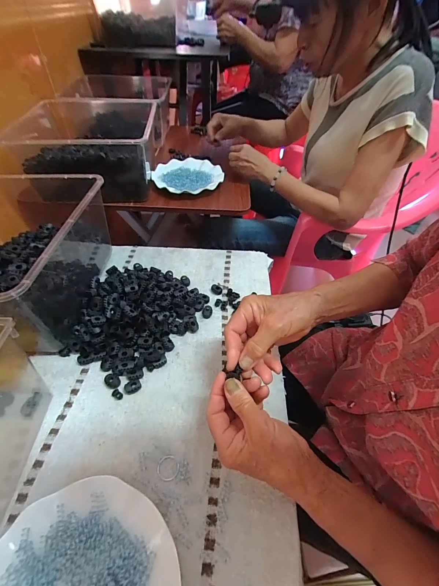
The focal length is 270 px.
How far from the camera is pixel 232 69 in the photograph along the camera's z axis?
2175mm

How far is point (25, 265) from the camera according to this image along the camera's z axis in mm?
392

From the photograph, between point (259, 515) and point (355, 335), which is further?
point (355, 335)

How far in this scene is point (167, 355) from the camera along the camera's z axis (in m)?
0.416

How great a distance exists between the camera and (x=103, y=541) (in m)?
0.266

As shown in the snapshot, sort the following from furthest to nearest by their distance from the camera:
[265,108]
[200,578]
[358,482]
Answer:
[265,108] → [358,482] → [200,578]

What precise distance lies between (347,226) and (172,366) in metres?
0.520

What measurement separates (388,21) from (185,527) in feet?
2.795

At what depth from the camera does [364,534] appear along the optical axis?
0.815ft

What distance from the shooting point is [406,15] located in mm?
517

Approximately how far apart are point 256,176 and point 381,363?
564mm

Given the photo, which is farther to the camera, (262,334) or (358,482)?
(358,482)

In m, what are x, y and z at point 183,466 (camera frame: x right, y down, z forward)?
(-0.041, 0.199, 0.314)

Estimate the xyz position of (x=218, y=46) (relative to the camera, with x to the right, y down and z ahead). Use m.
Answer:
(-0.005, -0.967, 1.074)

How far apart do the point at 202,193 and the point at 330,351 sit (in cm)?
46.1

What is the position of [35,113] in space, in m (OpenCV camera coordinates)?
(-0.462, -0.450, 0.685)

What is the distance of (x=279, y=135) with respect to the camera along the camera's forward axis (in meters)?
0.918

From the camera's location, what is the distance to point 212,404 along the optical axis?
0.302m

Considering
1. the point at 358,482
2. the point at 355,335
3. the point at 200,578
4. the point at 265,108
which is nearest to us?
the point at 200,578

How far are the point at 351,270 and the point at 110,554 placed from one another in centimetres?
87.8

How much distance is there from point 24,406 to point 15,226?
501mm

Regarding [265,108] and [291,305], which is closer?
[291,305]

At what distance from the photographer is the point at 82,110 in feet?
3.109
